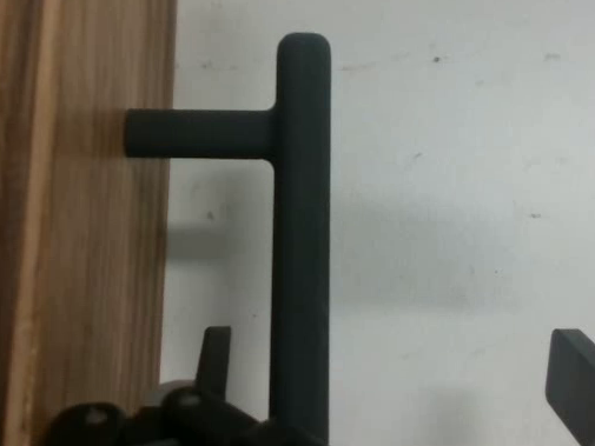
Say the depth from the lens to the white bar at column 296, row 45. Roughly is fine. white bar not found
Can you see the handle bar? yes
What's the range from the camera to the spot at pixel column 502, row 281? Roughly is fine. 10 inches
